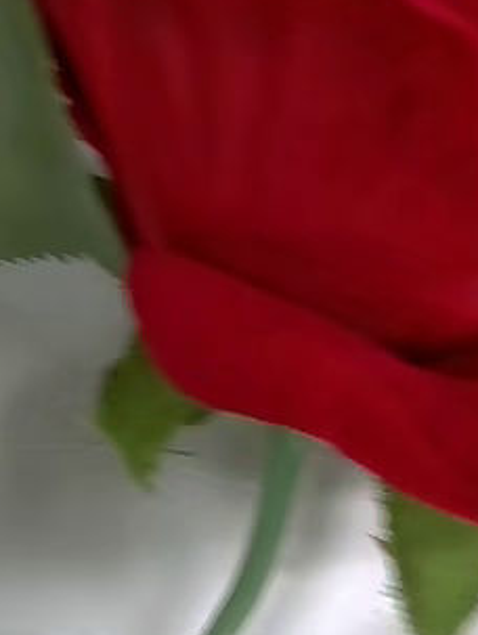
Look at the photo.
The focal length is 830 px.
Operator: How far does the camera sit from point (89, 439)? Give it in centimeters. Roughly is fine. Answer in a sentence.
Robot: The depth of point (89, 439) is 12 cm.
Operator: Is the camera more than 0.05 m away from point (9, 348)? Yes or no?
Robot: yes
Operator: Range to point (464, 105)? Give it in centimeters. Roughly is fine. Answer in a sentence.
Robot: Point (464, 105) appears at a camera distance of 6 cm.
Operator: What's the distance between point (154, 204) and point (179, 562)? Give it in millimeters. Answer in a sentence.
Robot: Point (154, 204) and point (179, 562) sit about 65 mm from each other.
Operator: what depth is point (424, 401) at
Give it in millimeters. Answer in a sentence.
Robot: From the lens, point (424, 401) is about 64 mm away.
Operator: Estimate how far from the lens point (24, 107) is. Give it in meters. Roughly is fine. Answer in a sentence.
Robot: Point (24, 107) lies at roughly 0.09 m from the camera.
